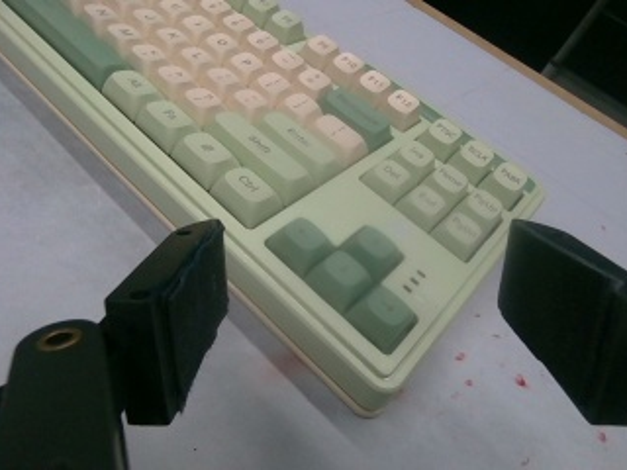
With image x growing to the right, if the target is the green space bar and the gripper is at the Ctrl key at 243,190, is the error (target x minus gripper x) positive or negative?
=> negative
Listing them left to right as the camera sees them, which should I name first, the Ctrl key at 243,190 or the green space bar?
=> the green space bar
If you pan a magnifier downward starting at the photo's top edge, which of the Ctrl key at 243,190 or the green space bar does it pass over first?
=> the green space bar
